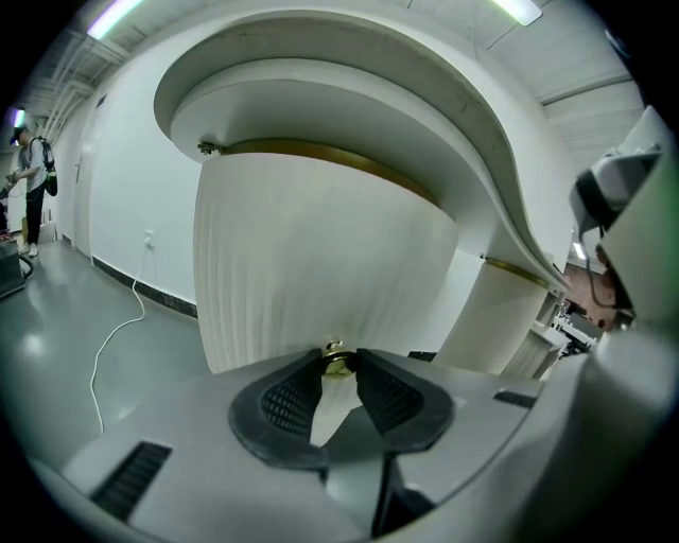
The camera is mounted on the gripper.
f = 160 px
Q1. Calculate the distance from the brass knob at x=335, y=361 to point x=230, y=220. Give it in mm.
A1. roughly 122 mm

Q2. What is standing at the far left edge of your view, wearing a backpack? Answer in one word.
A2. Person

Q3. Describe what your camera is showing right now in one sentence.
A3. A fisheye view shows my dark gripper fingers around a small brass-coloured knob in front of a white, ribbed piece of furniture with a curved top, in a room with a grey floor and a person in the background at the left.

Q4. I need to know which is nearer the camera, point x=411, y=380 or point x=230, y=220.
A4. point x=411, y=380

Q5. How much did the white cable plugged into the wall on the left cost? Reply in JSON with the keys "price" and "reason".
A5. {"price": null, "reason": "I can't tell what the cable cost from a photo."}

